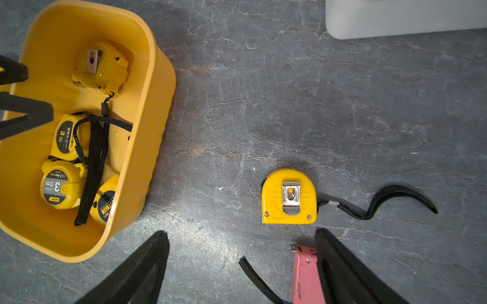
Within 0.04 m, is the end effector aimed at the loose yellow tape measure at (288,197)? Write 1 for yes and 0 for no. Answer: 0
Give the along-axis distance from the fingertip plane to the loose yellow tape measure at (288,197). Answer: 78 mm or so.
